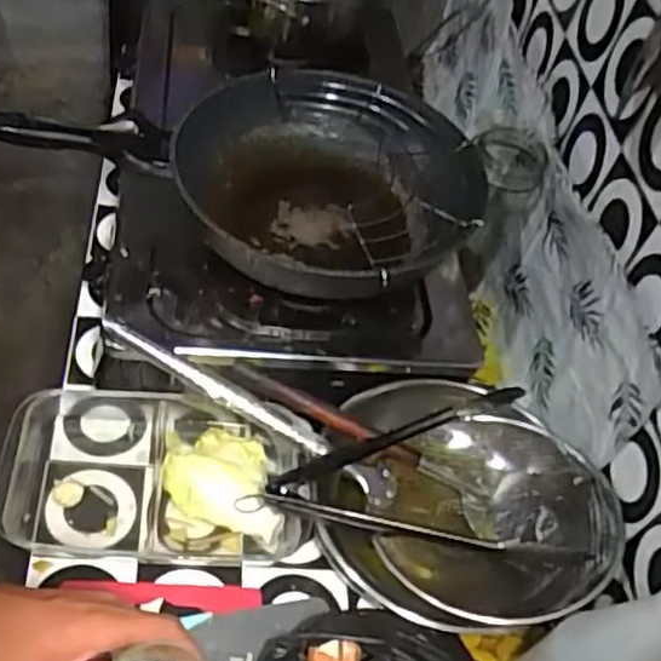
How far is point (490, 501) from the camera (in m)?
0.663
